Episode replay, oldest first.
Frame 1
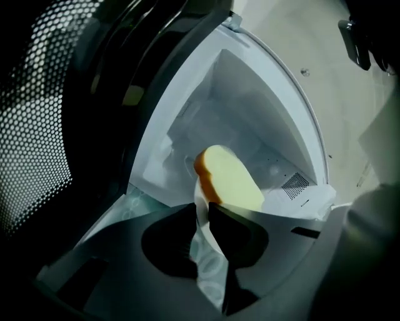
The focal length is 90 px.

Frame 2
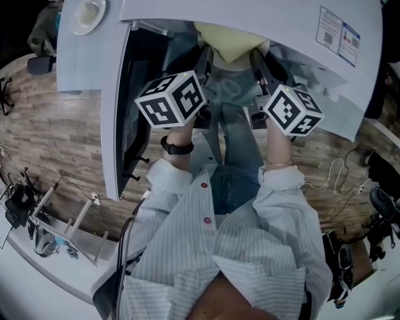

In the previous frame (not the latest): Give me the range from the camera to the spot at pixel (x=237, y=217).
0.062 metres
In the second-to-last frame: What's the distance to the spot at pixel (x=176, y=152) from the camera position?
0.215 metres
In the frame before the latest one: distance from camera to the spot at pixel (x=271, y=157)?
0.275 metres
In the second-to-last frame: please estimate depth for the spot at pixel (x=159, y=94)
0.062 metres
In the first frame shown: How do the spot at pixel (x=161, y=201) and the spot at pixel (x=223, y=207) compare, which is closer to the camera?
The spot at pixel (x=223, y=207)
